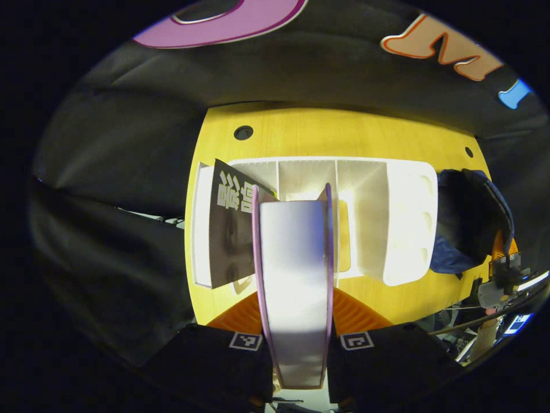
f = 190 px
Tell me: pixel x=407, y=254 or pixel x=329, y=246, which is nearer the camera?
pixel x=329, y=246

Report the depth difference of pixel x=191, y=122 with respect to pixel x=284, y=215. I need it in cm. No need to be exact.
37

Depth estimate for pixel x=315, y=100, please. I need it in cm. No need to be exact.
37

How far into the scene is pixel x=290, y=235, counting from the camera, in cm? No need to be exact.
9

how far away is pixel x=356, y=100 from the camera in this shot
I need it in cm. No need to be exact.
34

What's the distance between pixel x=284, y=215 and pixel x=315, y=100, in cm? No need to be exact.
42

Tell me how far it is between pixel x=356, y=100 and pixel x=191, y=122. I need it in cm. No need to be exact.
46

